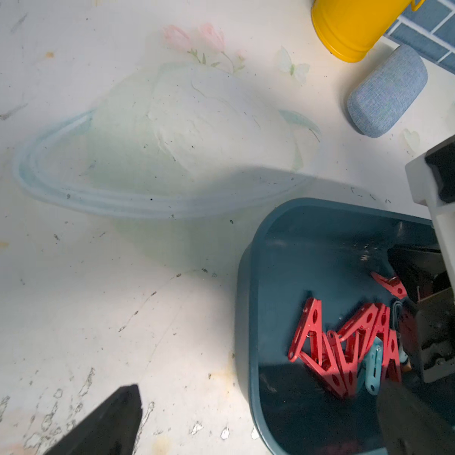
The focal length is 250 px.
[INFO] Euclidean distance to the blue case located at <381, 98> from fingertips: 31.9 cm.
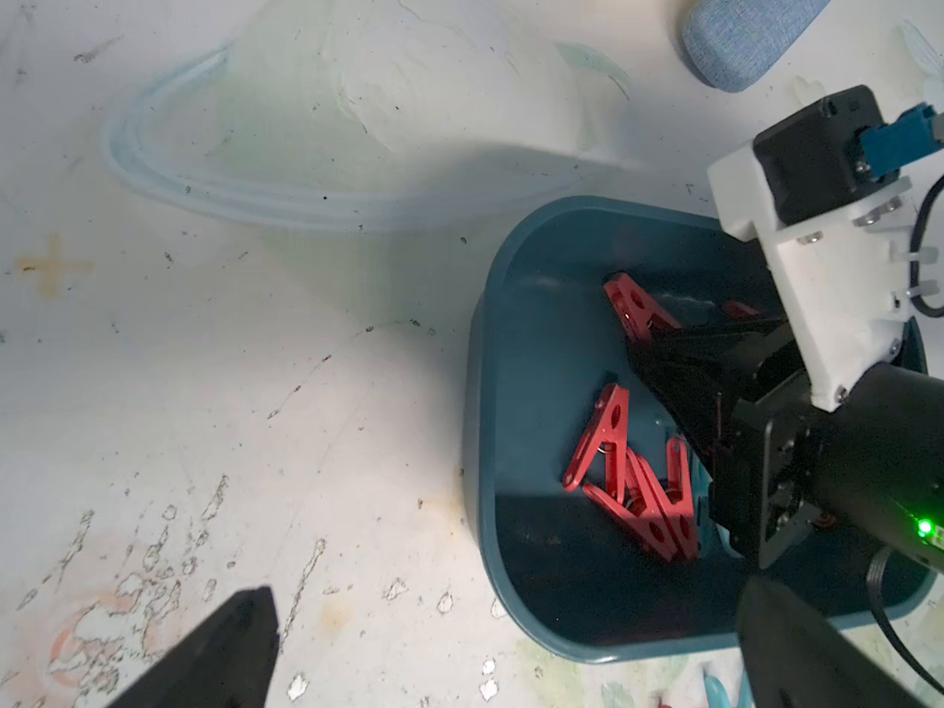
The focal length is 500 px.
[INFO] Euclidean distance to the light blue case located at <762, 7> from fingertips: 35.5 cm.
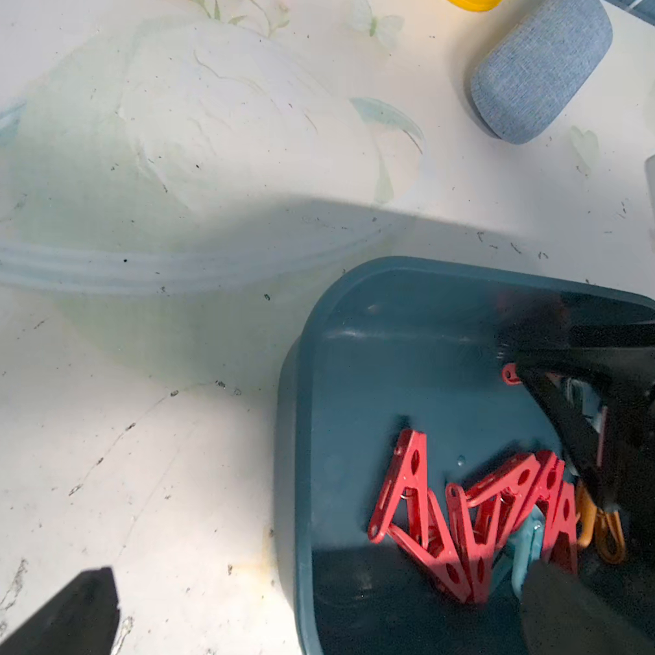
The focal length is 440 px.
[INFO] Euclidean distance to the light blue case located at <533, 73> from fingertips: 31.3 cm.
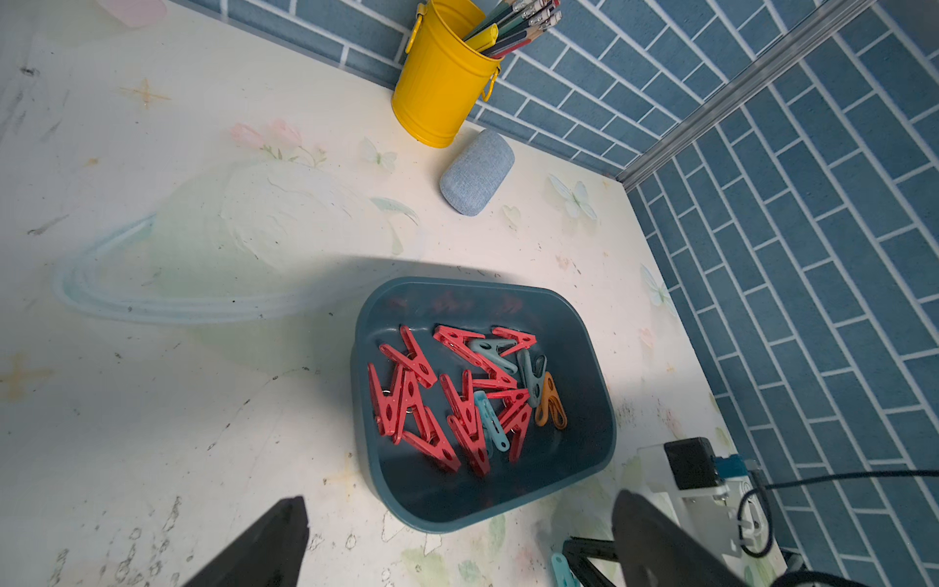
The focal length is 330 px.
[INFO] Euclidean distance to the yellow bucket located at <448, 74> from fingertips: 38.8 cm.
